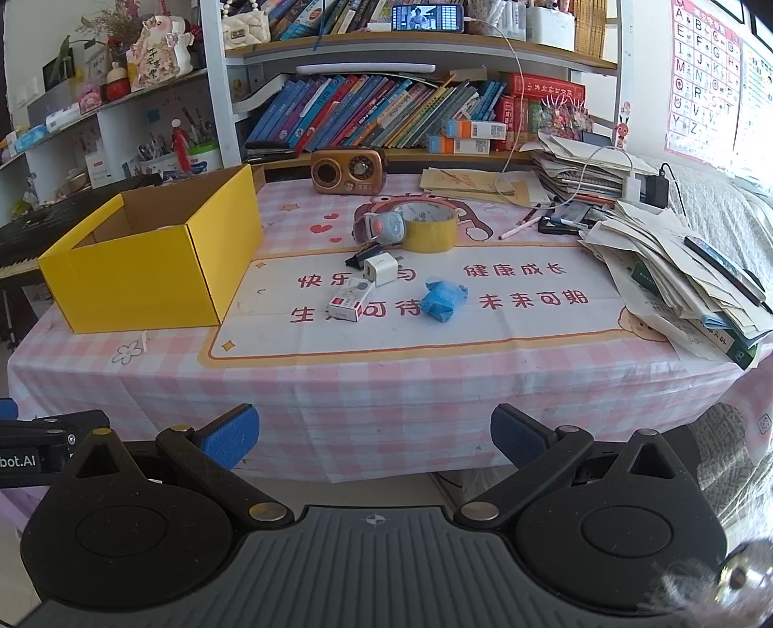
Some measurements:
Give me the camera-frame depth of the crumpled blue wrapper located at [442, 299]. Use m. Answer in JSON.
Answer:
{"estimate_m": 0.335}
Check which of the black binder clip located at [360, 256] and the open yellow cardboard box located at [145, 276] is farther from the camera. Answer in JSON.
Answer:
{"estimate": "black binder clip"}
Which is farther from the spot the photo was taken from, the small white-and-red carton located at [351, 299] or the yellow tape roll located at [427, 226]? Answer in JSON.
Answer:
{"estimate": "yellow tape roll"}
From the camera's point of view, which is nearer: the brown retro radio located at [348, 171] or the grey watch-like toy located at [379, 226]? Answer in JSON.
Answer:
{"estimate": "grey watch-like toy"}
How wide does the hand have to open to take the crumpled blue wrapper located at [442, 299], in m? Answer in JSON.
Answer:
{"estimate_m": 0.035}
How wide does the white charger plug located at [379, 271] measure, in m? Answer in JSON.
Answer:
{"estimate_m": 0.040}
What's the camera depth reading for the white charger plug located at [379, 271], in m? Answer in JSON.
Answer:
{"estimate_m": 0.381}
